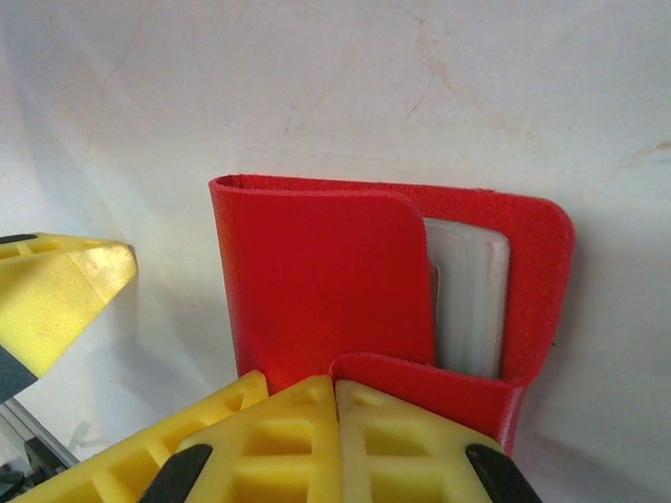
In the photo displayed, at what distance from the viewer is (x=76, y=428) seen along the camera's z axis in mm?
295

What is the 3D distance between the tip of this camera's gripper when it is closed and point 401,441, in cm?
2.3

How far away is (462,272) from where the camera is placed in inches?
3.05

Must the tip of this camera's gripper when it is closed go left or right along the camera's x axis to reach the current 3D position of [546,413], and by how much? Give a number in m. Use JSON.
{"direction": "right", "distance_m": 0.040}

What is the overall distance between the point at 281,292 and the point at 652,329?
7.3cm

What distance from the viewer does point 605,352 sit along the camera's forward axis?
2.77 inches

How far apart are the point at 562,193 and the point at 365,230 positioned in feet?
0.12

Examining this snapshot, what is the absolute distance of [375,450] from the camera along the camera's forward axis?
7.4 cm

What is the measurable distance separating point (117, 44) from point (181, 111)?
3.9cm

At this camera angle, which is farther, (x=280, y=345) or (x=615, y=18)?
(x=280, y=345)

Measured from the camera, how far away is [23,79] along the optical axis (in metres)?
0.19

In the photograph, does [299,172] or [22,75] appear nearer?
[299,172]

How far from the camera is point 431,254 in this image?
81 millimetres

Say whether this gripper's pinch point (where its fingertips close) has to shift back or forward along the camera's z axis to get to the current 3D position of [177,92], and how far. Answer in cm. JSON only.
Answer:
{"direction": "forward", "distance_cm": 2.9}

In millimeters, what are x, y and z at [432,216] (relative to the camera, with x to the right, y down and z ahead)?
(20, -7, 82)

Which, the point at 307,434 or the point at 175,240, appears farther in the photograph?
the point at 175,240

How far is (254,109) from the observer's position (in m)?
0.11

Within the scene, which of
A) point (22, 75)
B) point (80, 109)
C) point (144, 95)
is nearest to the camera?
point (144, 95)

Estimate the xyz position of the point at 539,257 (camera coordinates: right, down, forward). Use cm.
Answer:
(3.5, 0.1, 7.1)

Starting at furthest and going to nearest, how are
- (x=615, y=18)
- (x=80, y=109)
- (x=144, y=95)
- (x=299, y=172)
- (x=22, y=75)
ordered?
(x=22, y=75) → (x=80, y=109) → (x=144, y=95) → (x=299, y=172) → (x=615, y=18)

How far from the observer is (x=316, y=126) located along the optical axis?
0.313ft

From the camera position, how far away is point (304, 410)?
0.07 metres

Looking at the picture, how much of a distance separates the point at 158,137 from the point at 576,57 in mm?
120

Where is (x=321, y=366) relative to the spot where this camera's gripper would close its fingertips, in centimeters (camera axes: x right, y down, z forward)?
(-0.4, -0.6, 0.5)

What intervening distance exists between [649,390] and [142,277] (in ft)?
0.55

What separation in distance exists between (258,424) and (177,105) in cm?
9.8

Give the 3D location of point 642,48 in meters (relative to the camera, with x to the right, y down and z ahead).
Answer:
(0.043, -0.029, 0.057)
